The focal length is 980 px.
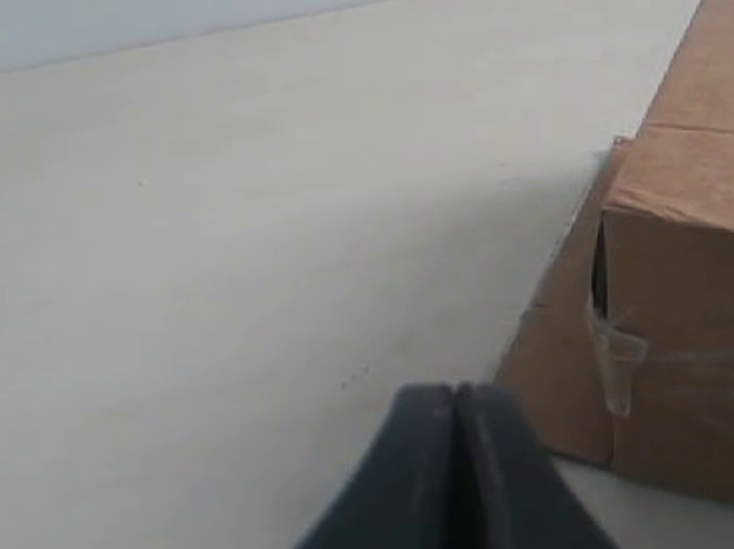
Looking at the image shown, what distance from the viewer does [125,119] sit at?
594 mm

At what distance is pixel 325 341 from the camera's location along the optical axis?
40.8 centimetres

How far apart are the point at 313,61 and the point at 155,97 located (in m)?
0.10

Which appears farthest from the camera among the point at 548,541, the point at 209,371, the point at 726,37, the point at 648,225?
the point at 209,371

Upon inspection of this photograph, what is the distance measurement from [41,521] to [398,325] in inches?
5.75

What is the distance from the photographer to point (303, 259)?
454mm

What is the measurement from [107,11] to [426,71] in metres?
0.23

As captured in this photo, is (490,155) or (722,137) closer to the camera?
(722,137)

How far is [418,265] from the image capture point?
43.3cm

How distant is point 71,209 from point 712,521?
1.175 feet

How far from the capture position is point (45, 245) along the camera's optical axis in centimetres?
50.6

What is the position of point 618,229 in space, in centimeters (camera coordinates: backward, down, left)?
(-26.4, -1.2, -6.8)

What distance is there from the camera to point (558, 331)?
1.244 ft

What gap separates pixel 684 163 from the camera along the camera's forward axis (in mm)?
273

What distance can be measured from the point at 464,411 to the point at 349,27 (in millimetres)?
559

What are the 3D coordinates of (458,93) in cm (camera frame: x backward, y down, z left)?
(-54.4, -10.1, -5.1)

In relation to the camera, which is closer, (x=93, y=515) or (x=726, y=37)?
(x=726, y=37)

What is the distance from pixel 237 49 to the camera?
0.64m

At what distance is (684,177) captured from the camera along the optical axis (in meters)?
0.27

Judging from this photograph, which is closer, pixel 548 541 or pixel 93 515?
pixel 548 541

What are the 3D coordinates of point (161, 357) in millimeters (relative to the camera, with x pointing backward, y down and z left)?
(-422, 34, 84)

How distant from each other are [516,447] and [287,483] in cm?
26.5

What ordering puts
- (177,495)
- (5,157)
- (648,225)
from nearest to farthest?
(648,225)
(177,495)
(5,157)
